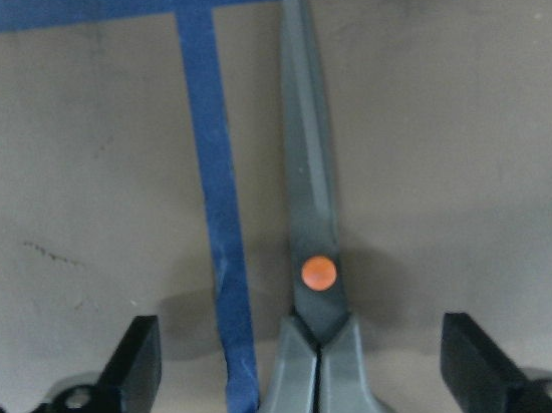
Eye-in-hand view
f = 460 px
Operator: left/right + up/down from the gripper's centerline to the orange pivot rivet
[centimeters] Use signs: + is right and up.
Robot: [0.4, 3.7]
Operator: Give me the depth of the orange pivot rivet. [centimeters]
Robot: 13.6
